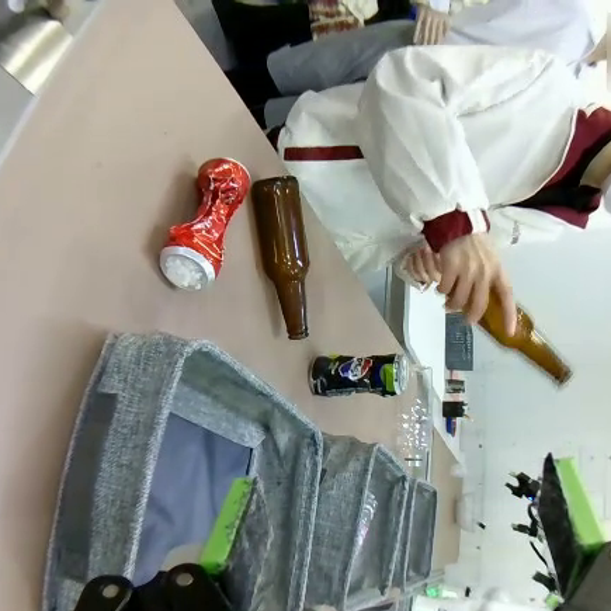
Compared to 0.9 inches, is the brown bottle at pixel column 274, row 195 wider?
yes
Which one is closer to the lens, the brown bottle at pixel column 274, row 195 or the black can, in this image?
the brown bottle
Need the brown bottle at pixel column 274, row 195's length.
approx. 7.5 inches
